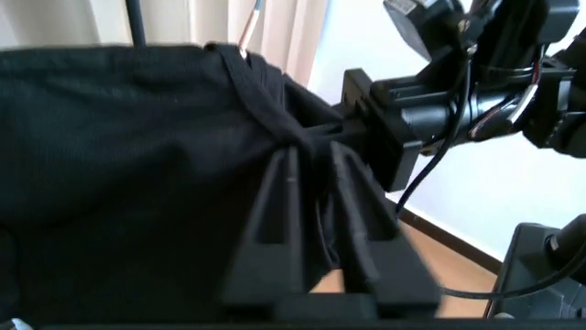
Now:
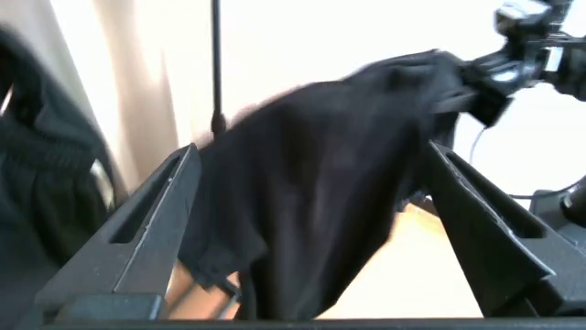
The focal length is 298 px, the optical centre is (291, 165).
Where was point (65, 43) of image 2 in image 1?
out of view
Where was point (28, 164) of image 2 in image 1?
out of view
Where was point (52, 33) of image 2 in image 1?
out of view
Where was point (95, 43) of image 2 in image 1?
out of view
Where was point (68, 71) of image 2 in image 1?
out of view
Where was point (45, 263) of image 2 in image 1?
out of view
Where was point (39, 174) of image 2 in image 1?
out of view
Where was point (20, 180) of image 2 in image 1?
out of view
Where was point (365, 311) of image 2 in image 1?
out of view
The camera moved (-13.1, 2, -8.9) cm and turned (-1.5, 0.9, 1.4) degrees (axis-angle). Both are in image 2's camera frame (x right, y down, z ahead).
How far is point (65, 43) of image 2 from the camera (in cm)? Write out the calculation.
Match in image 1: out of view, so can't triangulate
Estimated depth ~ 43.0 cm
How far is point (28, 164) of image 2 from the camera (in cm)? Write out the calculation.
Match in image 1: out of view, so can't triangulate
Estimated depth ~ 29.4 cm
